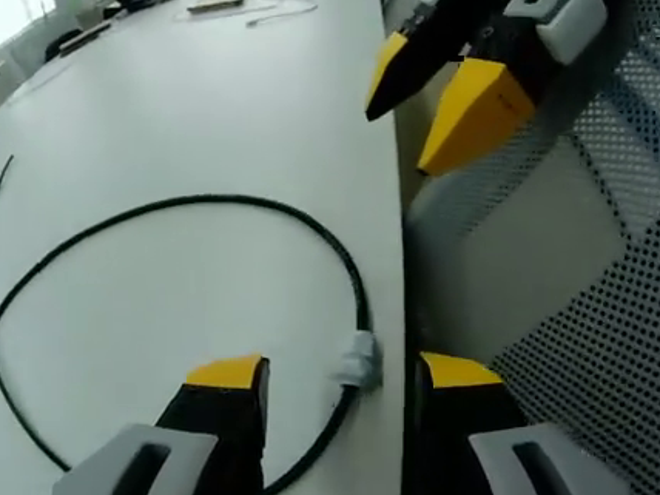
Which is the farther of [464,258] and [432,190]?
[432,190]

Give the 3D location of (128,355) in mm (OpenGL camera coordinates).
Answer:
(-133, -75, -178)

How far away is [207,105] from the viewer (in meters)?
0.341

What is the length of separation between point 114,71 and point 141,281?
529mm

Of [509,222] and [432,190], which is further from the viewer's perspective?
[432,190]

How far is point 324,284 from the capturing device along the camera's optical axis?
0.674 feet

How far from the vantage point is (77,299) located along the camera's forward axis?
200 mm

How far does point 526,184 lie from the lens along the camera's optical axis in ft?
0.447

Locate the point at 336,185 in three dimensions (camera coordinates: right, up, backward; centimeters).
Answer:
(0.5, 4.9, -25.4)

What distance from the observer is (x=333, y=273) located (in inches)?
8.27

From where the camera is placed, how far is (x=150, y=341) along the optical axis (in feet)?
0.604

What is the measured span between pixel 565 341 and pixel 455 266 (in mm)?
85

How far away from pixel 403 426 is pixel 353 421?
1.07 inches

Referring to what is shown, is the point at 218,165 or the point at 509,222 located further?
the point at 218,165

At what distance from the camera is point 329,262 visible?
21.5 centimetres

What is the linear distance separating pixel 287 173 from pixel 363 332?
152 millimetres

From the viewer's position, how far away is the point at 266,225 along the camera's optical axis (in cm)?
23.4
